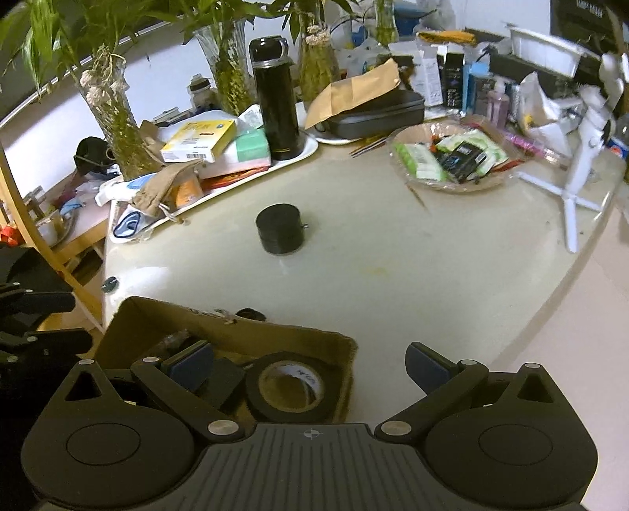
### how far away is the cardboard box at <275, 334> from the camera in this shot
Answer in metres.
Depth: 0.233 metres.

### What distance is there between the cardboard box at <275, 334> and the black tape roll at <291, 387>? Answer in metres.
~0.050 metres

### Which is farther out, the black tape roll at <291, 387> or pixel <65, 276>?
Probably pixel <65, 276>.

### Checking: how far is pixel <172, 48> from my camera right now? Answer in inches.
Its depth is about 28.2 inches.

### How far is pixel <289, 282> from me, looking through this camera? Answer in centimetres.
It's roughly 34.6 centimetres from the lens.

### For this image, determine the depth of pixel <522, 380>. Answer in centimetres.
It's about 6.7 centimetres away.

